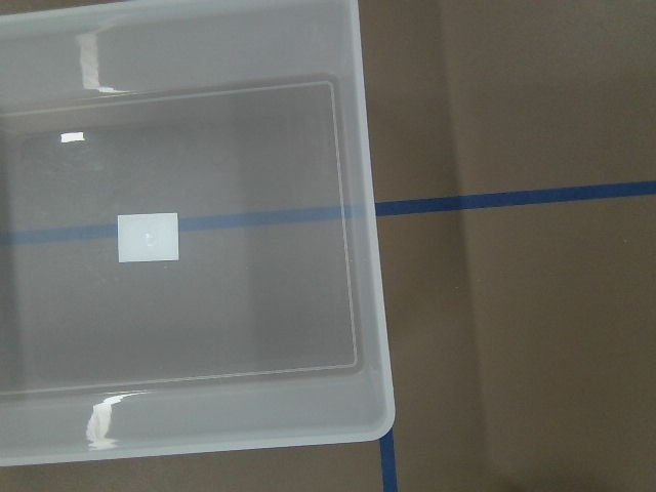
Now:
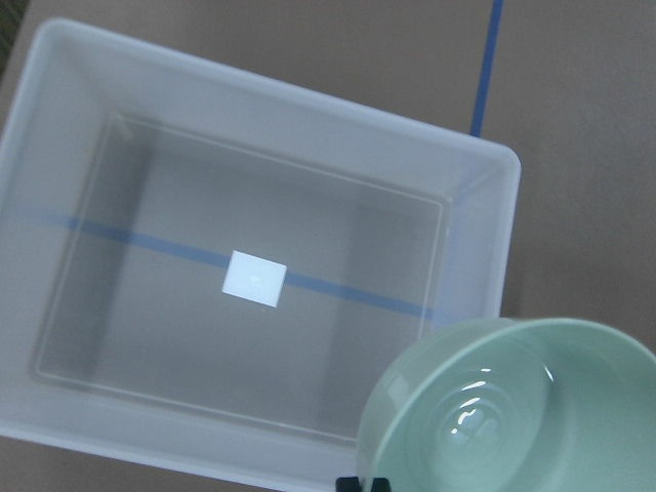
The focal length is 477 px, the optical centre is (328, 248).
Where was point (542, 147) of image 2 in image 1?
out of view
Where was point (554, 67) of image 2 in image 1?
out of view
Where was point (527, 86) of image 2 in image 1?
out of view
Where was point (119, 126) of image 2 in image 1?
out of view
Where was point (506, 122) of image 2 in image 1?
out of view
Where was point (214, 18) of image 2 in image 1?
out of view
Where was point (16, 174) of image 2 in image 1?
out of view
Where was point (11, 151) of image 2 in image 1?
out of view
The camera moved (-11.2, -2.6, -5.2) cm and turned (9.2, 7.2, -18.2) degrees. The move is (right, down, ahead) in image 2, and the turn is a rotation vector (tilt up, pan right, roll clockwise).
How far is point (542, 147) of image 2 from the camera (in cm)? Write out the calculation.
Match in image 1: out of view, so can't triangulate
Estimated depth ~ 43.9 cm
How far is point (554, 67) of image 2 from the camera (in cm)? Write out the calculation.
Match in image 1: out of view, so can't triangulate
Estimated depth ~ 45.4 cm
